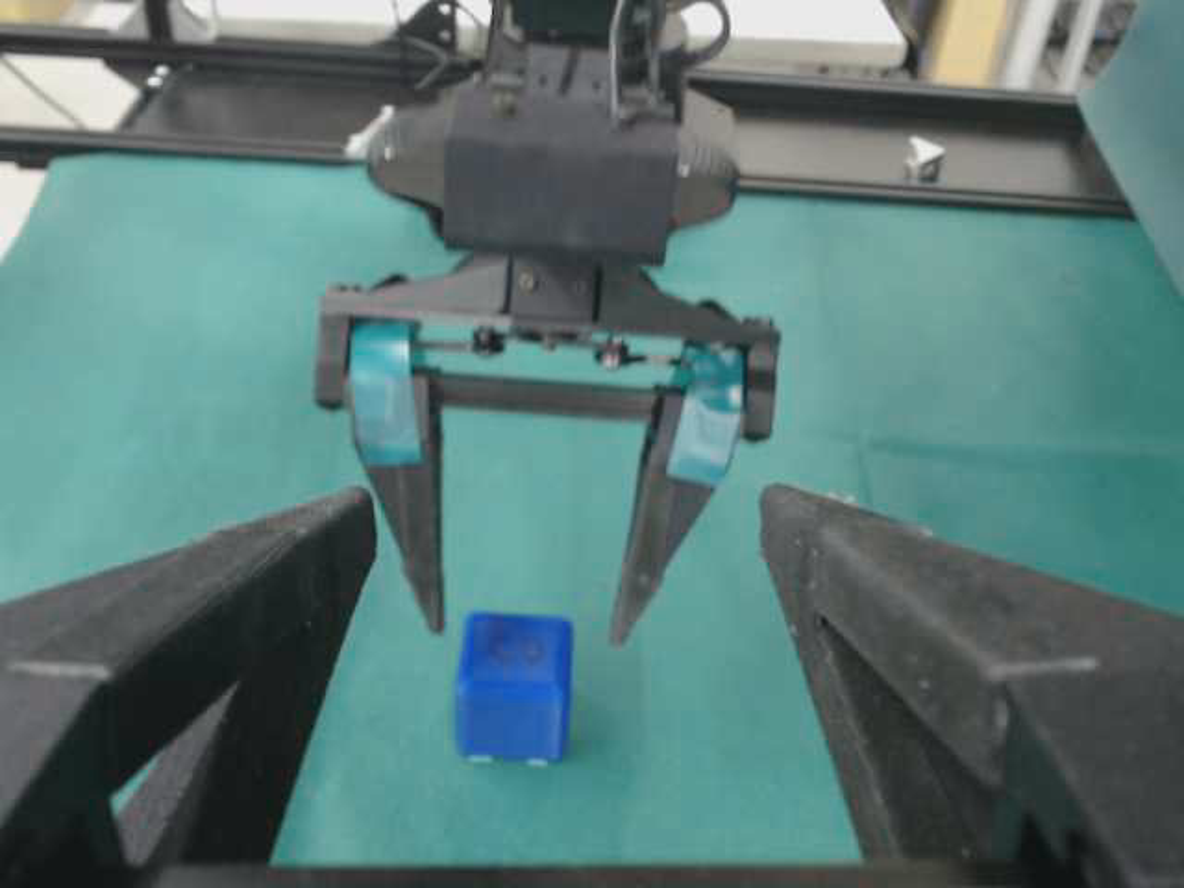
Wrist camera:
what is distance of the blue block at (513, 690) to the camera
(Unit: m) 0.407 meters
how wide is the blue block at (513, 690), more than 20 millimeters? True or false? true
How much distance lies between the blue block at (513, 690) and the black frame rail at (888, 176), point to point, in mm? 504 millimeters
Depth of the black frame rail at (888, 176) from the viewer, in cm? 77.6 centimeters
